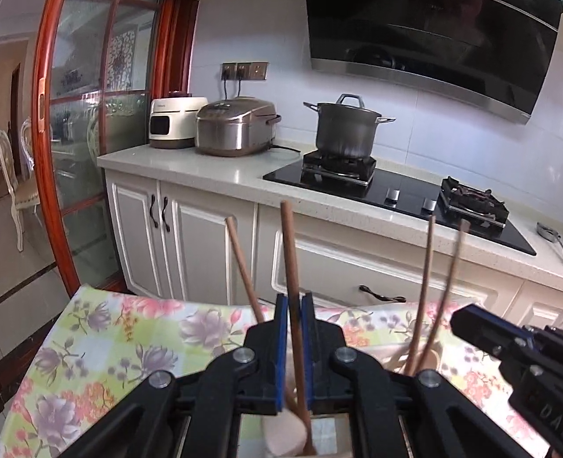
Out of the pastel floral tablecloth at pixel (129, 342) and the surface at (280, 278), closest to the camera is the pastel floral tablecloth at pixel (129, 342).
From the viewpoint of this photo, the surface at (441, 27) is 593 millimeters away.
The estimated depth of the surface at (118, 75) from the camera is 1009 millimeters.
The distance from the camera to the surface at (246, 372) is 75 millimeters.
